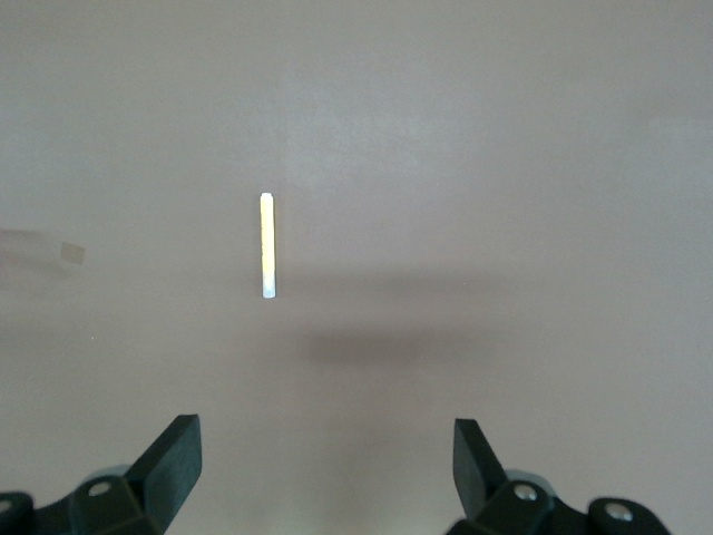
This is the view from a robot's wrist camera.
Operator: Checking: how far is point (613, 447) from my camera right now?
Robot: about 59.2 centimeters
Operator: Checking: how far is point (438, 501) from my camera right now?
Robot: about 60.7 centimeters
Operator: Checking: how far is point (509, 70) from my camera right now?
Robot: about 51.8 centimeters
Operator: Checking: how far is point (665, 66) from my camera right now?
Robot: about 51.6 centimeters
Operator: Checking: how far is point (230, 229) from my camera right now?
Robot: about 54.9 centimeters
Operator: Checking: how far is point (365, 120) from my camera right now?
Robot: about 52.8 centimeters
